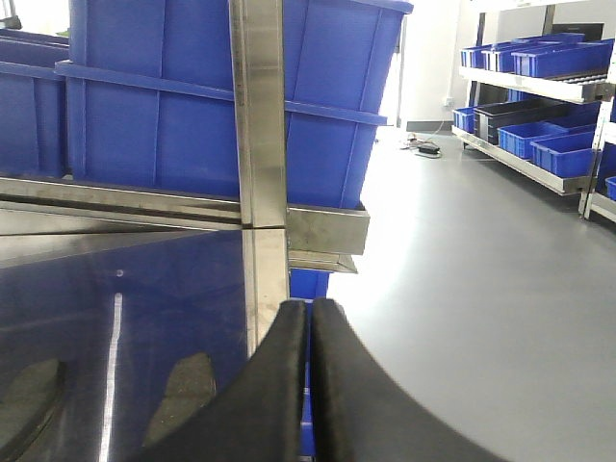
The depth at the surface at <528, 418> is 148 centimetres.
The distance from the camera to the surface at <458, 317> is 199 centimetres.
In camera coordinates, the surface at <297, 24> has a depth of 65 centimetres.
Of the surface at <281, 333> and the surface at <341, 230>, the one in front from the camera's view is the surface at <281, 333>.
Looking at the surface at <221, 347> and the surface at <397, 237>, the one further back is the surface at <397, 237>.
